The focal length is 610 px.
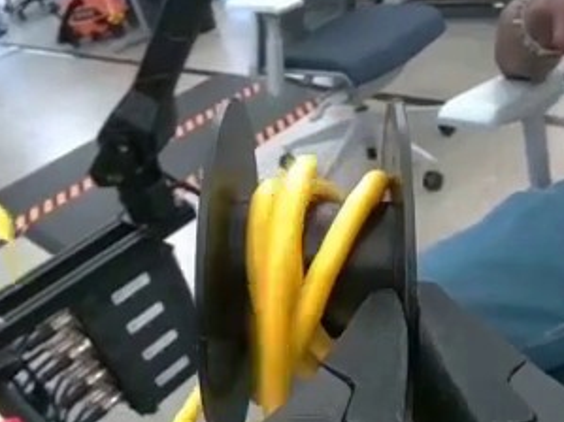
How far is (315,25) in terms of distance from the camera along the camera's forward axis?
2.140m

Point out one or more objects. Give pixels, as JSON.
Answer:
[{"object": "yellow cord", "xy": [291, 268]}]

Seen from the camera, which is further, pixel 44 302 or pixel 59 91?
pixel 59 91

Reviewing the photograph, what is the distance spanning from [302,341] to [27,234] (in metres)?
2.571

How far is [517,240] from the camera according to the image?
0.680 meters

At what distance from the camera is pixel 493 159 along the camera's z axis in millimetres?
2010

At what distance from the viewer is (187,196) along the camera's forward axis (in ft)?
2.438

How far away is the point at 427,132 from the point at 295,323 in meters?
2.279

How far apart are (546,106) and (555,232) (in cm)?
23.8

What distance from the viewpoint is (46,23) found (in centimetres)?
545.7

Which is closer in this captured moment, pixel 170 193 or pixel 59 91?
pixel 170 193

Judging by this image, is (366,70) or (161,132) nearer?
(161,132)

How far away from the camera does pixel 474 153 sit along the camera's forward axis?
2082 mm

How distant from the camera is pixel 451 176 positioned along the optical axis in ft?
6.571

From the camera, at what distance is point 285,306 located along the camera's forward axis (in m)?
0.108

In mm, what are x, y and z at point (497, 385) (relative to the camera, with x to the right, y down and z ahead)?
(24, 19, 66)

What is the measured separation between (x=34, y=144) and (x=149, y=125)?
291.6 cm

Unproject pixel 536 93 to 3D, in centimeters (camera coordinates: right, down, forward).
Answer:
(35.4, -16.4, 81.2)
